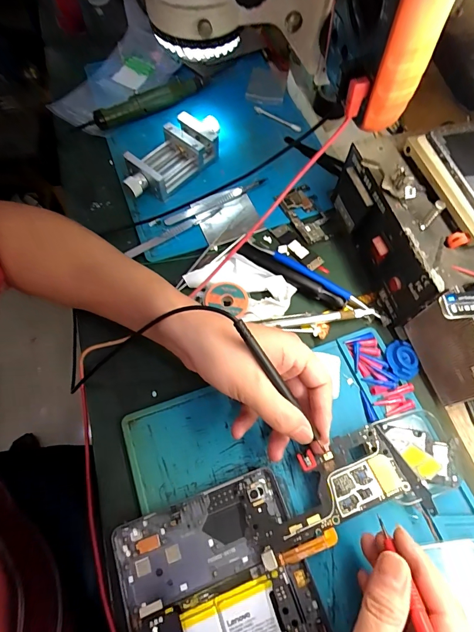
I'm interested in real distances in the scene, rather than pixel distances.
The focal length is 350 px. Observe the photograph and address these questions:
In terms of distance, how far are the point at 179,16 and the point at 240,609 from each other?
1.545 ft

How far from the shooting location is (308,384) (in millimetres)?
279

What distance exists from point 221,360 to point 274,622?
0.595 ft

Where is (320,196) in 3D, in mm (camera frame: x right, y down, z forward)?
(98, -141, 415)

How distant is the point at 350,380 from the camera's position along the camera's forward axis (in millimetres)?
324

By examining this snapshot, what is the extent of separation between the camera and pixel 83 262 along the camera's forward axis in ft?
0.950

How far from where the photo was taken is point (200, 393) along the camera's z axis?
1.033ft

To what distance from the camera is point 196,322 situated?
25.8 cm

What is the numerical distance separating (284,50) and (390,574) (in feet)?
2.046

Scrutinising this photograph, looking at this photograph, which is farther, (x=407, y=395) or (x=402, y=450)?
(x=407, y=395)

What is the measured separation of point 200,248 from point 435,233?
22.1 centimetres

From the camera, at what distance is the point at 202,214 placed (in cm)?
39.9

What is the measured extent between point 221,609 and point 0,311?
47.47 inches

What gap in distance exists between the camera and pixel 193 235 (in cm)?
38.9

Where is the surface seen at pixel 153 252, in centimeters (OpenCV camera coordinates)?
(-8.8, -6.7, 37.5)

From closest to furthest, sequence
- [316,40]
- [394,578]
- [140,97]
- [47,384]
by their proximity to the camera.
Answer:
1. [394,578]
2. [316,40]
3. [140,97]
4. [47,384]

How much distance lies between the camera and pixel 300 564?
0.846ft

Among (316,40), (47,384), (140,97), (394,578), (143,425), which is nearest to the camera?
(394,578)

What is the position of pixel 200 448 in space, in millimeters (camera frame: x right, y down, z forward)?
(-30, 111, 297)

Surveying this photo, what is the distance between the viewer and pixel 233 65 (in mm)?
518

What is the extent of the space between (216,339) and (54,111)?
40.5 cm

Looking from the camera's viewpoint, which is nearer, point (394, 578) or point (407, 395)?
point (394, 578)
